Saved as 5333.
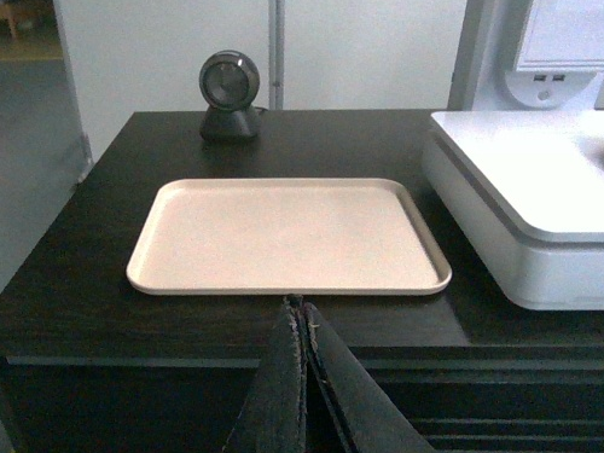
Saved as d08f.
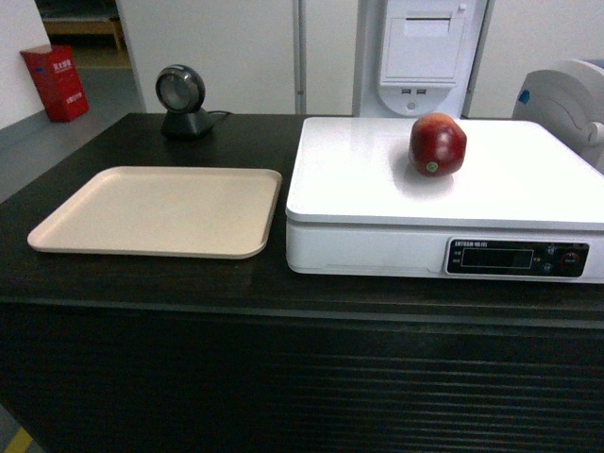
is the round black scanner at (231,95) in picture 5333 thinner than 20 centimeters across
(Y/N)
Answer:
Y
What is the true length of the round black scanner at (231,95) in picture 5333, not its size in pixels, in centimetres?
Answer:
13.3 centimeters
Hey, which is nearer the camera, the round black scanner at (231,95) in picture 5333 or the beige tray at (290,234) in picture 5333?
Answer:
the beige tray
